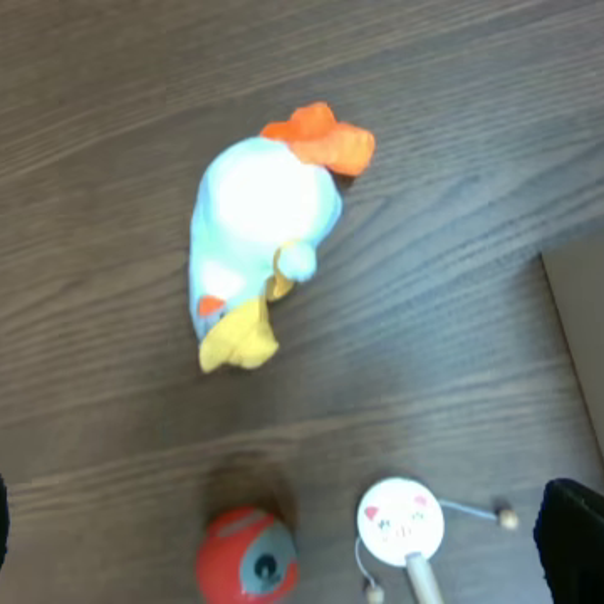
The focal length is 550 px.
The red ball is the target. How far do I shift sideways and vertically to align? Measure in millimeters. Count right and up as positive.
(-15, -177)
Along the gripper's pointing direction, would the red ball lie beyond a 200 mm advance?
No.
